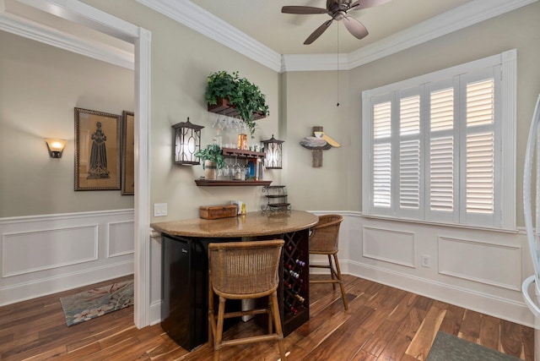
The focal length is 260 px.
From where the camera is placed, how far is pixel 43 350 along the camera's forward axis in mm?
2037

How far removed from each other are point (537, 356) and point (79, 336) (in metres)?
3.13

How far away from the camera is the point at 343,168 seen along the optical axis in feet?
12.1

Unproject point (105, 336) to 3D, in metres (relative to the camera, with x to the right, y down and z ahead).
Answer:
(-1.44, 1.35, 2.22)

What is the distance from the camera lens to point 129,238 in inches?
145

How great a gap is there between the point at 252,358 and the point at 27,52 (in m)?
3.97

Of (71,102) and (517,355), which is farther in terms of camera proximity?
(71,102)

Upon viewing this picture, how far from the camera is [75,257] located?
3.22m

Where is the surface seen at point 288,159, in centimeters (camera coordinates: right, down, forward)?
(28, -31, 379)

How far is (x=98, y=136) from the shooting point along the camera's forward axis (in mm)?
3439

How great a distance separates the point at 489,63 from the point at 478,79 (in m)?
0.15

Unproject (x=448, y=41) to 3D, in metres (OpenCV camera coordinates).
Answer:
(2.00, -1.55, 2.87)

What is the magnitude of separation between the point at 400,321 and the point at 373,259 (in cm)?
106

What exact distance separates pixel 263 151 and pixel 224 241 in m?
1.63

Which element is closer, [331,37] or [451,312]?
[451,312]

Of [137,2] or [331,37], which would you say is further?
[331,37]

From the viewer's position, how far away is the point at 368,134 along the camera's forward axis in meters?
3.47

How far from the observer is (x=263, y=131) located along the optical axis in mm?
3584

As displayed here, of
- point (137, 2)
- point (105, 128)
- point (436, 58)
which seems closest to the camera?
point (137, 2)

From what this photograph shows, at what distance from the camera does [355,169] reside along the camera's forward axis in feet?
11.9

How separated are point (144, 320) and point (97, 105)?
9.16 ft

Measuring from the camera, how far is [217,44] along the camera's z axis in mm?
3016

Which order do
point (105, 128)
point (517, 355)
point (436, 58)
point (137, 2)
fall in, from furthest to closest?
point (105, 128) → point (436, 58) → point (137, 2) → point (517, 355)
